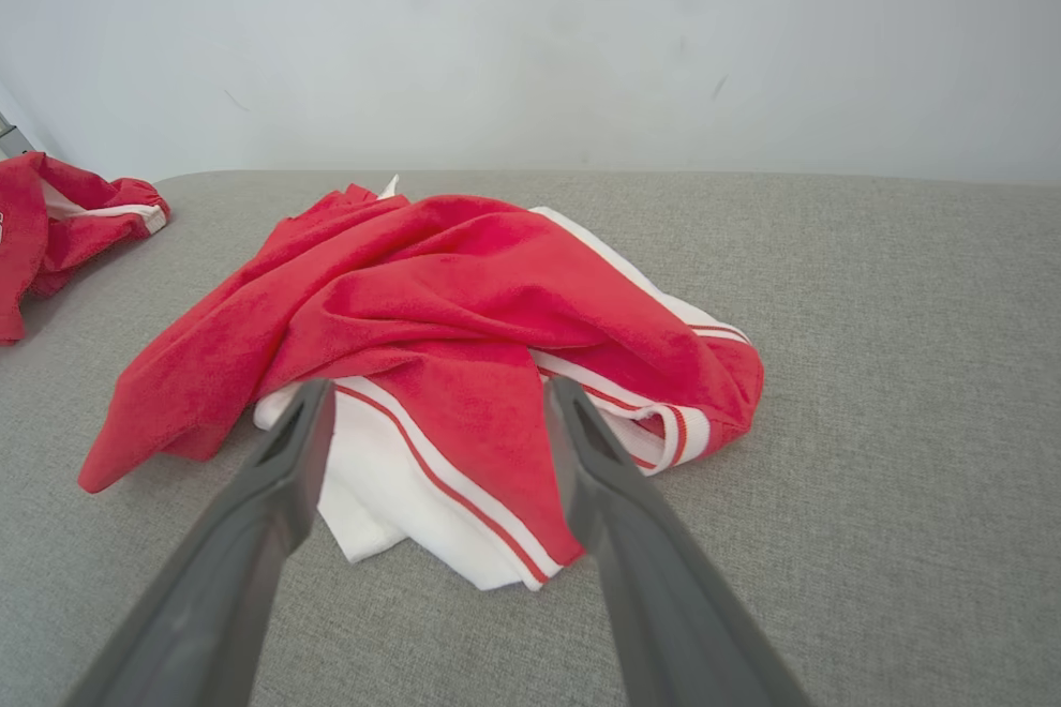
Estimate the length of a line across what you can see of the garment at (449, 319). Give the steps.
Physical span ~ 17.2 cm
Edges: (390, 544), (482, 198)
Span in the image = sqrt((482 - 390)**2 + (544 - 198)**2) = 358 px
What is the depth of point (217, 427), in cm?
23.8
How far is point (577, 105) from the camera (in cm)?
49.6
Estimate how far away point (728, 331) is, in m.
0.219
